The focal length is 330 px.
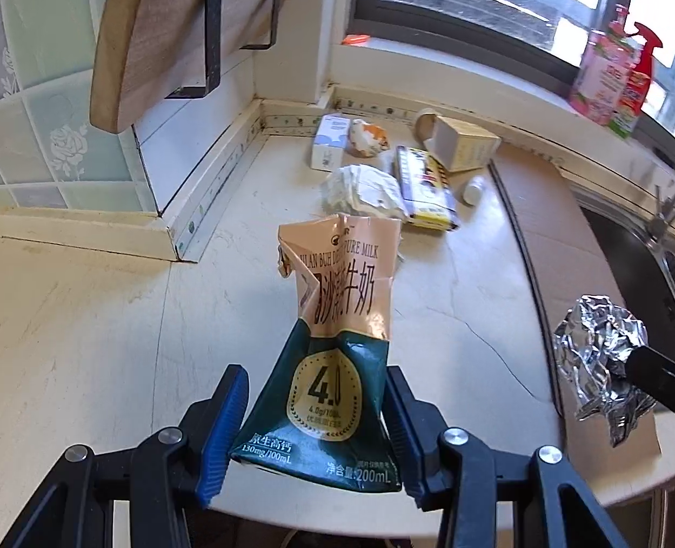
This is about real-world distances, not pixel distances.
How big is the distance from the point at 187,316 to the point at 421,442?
22.0cm

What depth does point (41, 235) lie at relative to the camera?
0.259 metres

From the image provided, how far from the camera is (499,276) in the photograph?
309mm

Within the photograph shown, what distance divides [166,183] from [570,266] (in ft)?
1.435

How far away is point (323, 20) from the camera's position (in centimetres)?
34.0

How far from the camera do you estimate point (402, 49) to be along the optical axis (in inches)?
18.05

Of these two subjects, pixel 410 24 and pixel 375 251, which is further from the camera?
pixel 410 24

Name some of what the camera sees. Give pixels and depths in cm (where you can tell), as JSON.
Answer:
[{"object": "sink", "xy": [649, 279]}, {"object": "counter", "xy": [54, 322], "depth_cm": 21.5}, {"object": "small blue-and-white carton", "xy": [328, 144], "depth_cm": 36.1}, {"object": "crumpled milk carton", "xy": [335, 354], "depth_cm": 10.5}]

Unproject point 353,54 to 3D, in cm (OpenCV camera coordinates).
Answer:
(3.1, -35.1, 44.9)

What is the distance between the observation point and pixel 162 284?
0.256 meters

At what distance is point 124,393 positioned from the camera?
19.4cm

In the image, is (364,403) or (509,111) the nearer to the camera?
(364,403)

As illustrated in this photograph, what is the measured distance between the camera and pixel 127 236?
0.253 meters

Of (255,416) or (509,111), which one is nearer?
(255,416)

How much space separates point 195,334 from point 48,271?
194mm

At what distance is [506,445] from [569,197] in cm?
42.7

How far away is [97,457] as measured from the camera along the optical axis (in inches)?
2.33

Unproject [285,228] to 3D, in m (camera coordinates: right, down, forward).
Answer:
(-0.023, -0.020, 0.147)
